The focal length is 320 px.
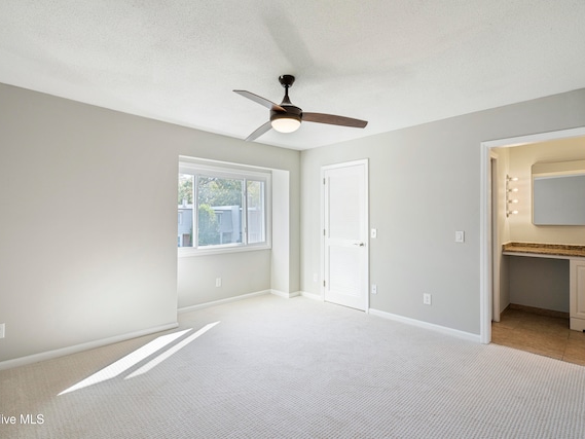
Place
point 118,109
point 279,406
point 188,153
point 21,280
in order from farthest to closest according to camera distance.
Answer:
point 188,153 > point 118,109 > point 21,280 > point 279,406

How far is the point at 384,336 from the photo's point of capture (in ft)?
11.7

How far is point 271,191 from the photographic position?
5478mm

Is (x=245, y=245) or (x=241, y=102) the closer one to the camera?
(x=241, y=102)

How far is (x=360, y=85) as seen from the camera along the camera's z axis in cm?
269

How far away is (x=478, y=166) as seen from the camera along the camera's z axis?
3.43 metres

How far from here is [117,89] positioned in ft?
9.01

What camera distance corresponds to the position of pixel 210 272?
15.2 feet

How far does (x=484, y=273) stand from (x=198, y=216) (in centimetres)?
366

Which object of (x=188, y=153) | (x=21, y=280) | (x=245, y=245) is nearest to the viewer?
(x=21, y=280)

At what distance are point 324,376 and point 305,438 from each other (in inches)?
30.0

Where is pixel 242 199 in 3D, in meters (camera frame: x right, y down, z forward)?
(-0.83, -0.32, 5.14)

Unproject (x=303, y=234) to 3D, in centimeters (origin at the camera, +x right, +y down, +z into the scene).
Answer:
(18, 26, 529)

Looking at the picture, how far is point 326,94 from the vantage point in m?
2.85

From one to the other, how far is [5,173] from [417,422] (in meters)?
3.76

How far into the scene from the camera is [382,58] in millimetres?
2239

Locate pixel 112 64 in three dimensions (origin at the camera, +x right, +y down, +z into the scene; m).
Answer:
(-1.33, -1.14, 2.28)

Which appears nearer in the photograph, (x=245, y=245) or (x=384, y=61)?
(x=384, y=61)

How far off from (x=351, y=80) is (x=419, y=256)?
232 cm

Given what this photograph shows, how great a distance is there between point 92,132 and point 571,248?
234 inches

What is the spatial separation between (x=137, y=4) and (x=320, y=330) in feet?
11.2

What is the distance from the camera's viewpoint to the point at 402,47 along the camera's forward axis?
211cm

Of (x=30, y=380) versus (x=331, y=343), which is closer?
(x=30, y=380)
